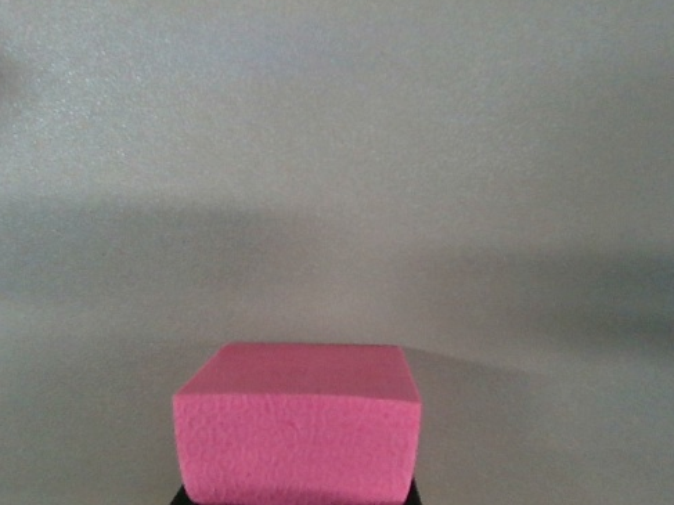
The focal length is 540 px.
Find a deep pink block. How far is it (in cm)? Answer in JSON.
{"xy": [298, 433], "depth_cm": 12.9}
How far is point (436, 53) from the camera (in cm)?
16.5
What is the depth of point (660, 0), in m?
0.161
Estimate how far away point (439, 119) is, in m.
0.170
